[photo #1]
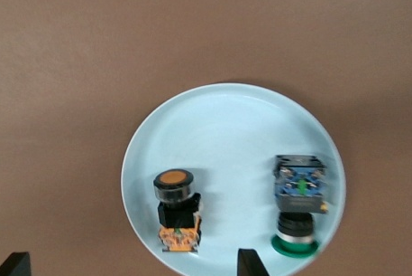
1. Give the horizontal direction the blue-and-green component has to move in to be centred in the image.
left
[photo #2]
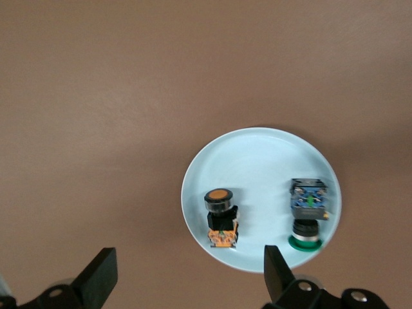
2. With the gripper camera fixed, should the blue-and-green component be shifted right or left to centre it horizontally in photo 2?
left
